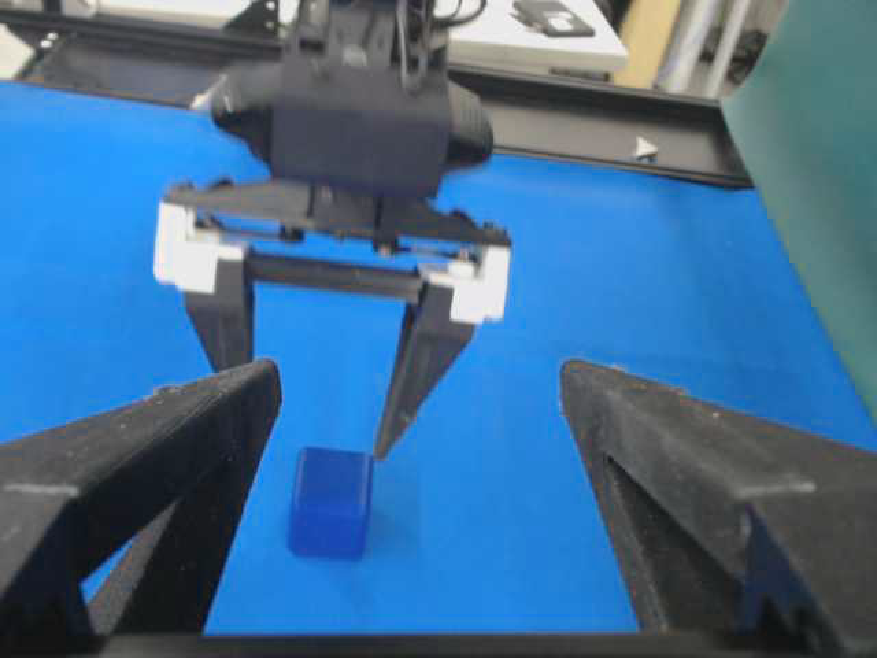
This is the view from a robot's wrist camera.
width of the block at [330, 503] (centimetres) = 3.7
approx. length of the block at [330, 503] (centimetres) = 5.4
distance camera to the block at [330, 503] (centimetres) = 42.5
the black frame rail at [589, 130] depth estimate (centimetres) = 87.6
